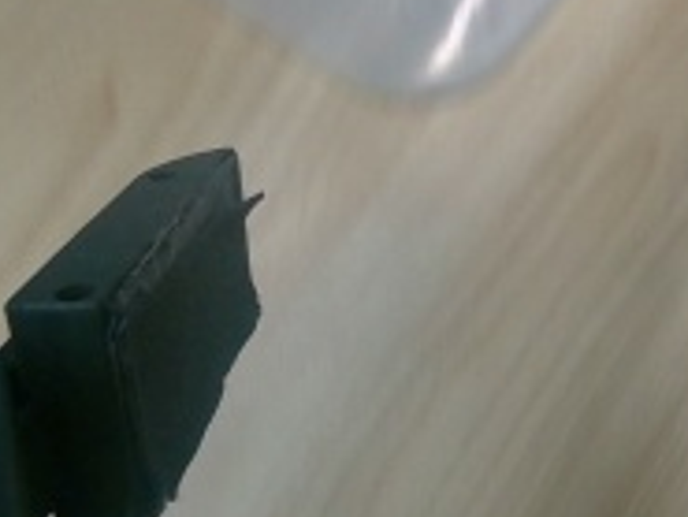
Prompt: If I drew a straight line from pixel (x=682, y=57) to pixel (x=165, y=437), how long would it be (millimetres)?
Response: 146

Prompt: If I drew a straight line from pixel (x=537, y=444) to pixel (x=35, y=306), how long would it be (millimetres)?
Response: 110

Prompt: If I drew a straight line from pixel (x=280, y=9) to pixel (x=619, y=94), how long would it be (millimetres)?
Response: 92

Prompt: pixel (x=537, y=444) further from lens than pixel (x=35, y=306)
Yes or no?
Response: Yes.

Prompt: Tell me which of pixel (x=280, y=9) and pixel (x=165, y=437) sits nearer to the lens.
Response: pixel (x=165, y=437)

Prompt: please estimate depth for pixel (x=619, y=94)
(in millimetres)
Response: 176

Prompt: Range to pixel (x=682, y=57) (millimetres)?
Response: 175

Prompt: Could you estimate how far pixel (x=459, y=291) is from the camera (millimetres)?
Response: 173

